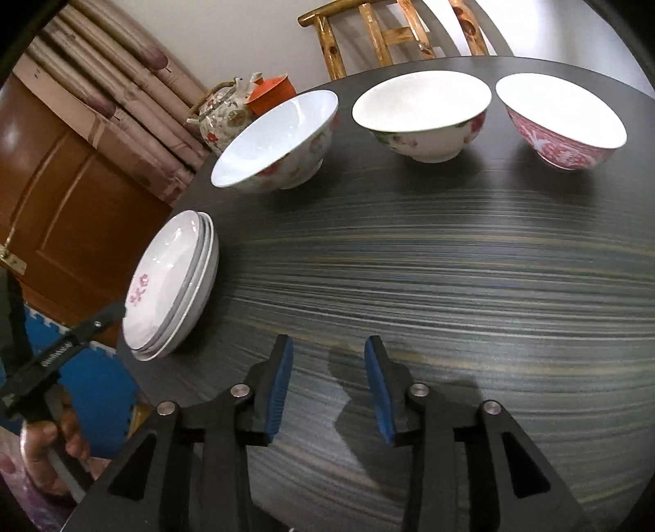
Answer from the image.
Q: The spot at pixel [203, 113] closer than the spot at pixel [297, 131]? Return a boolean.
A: False
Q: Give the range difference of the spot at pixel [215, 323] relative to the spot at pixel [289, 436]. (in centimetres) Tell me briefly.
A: By about 8.0 cm.
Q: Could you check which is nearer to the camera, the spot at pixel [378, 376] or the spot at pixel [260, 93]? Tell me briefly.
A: The closer one is the spot at pixel [378, 376].
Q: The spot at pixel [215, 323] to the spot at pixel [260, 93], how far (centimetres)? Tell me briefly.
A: About 35.0 cm.
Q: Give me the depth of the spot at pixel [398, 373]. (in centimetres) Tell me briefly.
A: 8.5 cm or so.
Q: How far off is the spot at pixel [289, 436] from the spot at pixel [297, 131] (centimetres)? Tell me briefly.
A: ~29.6 cm
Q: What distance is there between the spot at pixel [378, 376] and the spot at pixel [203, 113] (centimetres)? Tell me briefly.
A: 49.0 cm or so.
